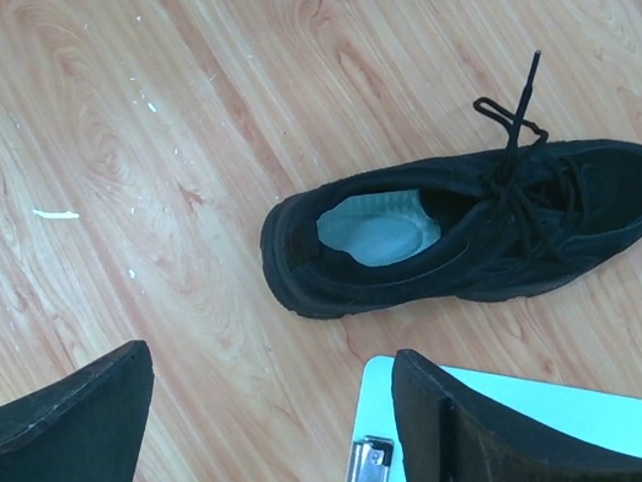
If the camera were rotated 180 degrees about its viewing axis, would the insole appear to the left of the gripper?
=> yes
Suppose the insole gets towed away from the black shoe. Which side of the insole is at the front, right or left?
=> left
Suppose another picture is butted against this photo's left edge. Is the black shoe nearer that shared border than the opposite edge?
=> no
